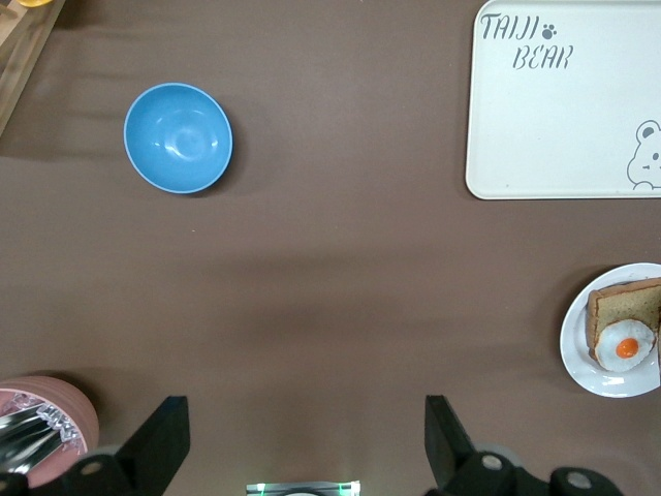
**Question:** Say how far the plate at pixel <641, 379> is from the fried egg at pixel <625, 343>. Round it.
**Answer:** I'd say 11 centimeters.

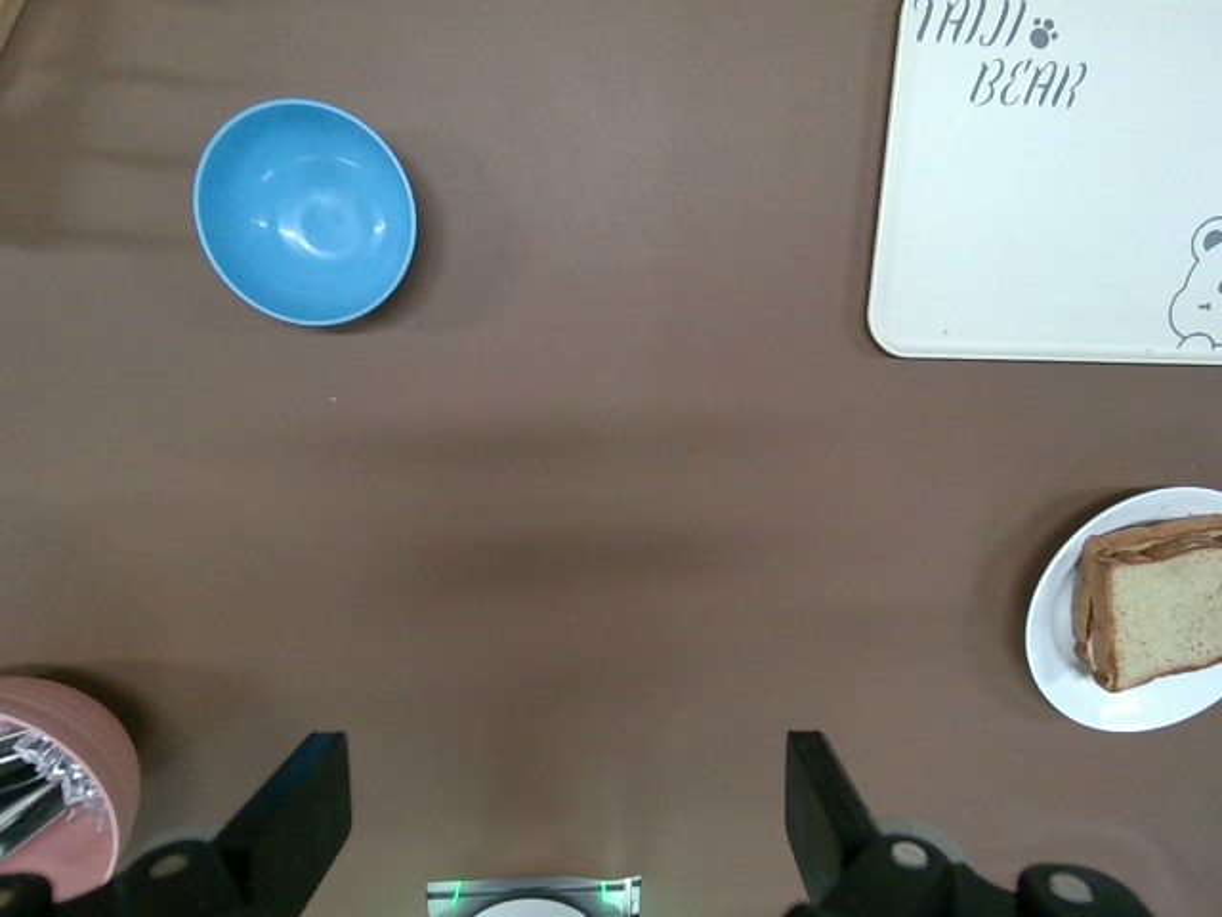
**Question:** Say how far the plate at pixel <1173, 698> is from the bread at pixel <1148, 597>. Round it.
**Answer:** I'd say 15 centimeters.

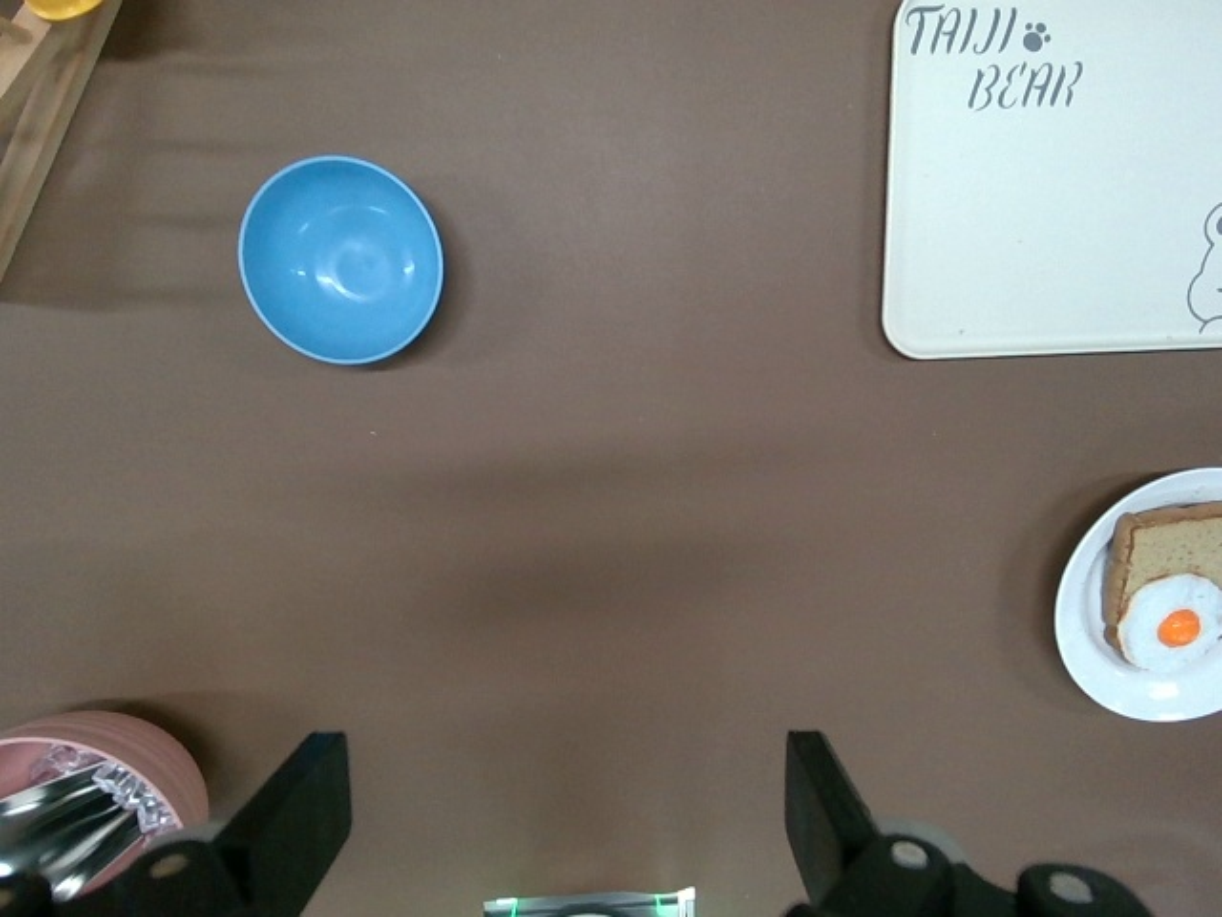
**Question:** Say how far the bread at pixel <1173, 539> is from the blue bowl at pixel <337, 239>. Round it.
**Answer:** I'd say 66 centimeters.

